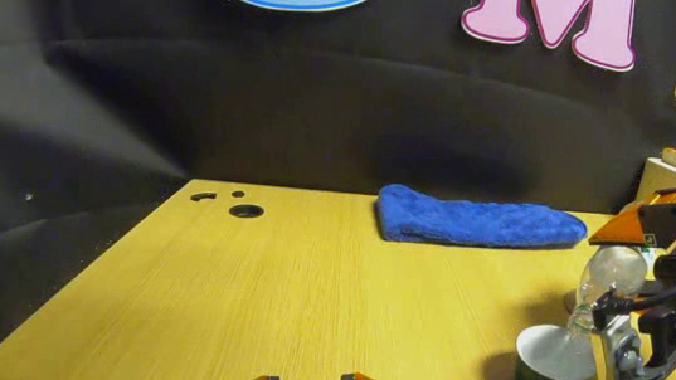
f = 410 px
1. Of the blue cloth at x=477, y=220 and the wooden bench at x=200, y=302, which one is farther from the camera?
The blue cloth
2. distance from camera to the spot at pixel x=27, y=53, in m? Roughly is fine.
0.50 m
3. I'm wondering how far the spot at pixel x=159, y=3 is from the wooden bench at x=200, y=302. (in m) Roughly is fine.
0.50 m
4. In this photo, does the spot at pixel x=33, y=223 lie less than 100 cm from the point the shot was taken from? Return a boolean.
True
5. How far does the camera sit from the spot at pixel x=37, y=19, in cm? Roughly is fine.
49 cm
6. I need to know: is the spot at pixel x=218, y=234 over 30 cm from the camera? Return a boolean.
True
